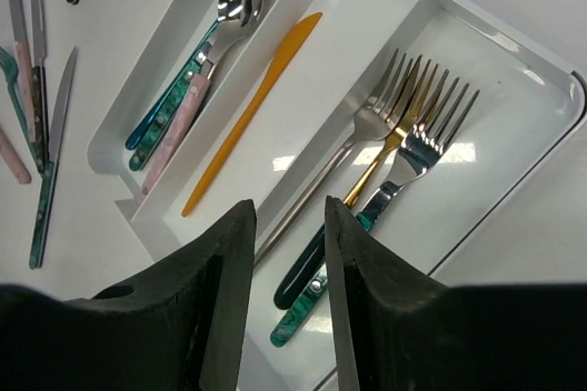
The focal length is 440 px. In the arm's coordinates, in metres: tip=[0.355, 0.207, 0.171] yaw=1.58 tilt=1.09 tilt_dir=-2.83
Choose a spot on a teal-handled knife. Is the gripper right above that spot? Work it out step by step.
Teal-handled knife: pixel (66, 82)
Spot straight below the gripper: (408, 209)
Offset right in the picture ≈ -0.343 m
Offset up in the picture ≈ 0.131 m
Picture right, in the arm's axes = (cos(yaw), sin(yaw)) = (cos(1.58), sin(1.58)) = (-0.009, 1.000)
Picture up, in the arm's axes = (-sin(yaw), cos(yaw)) = (-1.000, -0.009)
Move = offset right * picture right + offset up * picture up = -0.343 * (-0.009, 1.000) + 0.131 * (-1.000, -0.009) = (-0.128, -0.344) m
Goal = tip + move = (0.355, 0.207) + (-0.128, -0.344) = (0.227, -0.137) m
Distance to move = sqrt((-0.128)^2 + (-0.344)^2) = 0.367 m
Lined up (within 0.02 m)? 0.367 >= 0.02, so no
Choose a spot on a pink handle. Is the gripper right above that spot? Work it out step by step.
Pink handle: pixel (199, 83)
Spot straight below the gripper: (408, 209)
Offset right in the picture ≈ -0.148 m
Offset up in the picture ≈ 0.095 m
Picture right, in the arm's axes = (cos(yaw), sin(yaw)) = (cos(1.58), sin(1.58)) = (-0.009, 1.000)
Picture up, in the arm's axes = (-sin(yaw), cos(yaw)) = (-1.000, -0.009)
Move = offset right * picture right + offset up * picture up = -0.148 * (-0.009, 1.000) + 0.095 * (-1.000, -0.009) = (-0.094, -0.149) m
Goal = tip + move = (0.355, 0.207) + (-0.094, -0.149) = (0.261, 0.058) m
Distance to move = sqrt((-0.094)^2 + (-0.149)^2) = 0.176 m
Lined up (within 0.02 m)? 0.176 >= 0.02, so no
